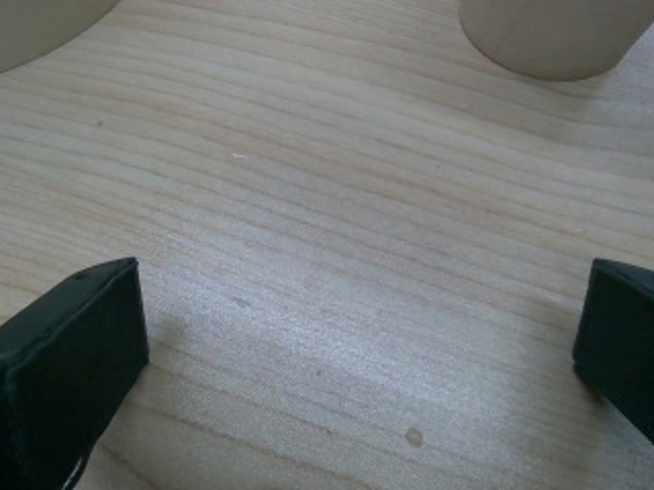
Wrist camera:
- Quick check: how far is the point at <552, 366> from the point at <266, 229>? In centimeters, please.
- About 7.3 cm
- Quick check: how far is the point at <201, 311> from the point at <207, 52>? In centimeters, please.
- About 8.5 cm
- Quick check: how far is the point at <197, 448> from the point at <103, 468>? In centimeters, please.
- About 1.9 cm
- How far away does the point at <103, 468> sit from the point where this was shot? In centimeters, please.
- About 8.8 cm
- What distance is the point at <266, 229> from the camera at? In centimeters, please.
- About 11.1 cm
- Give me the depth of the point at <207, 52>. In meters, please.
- About 0.139 m
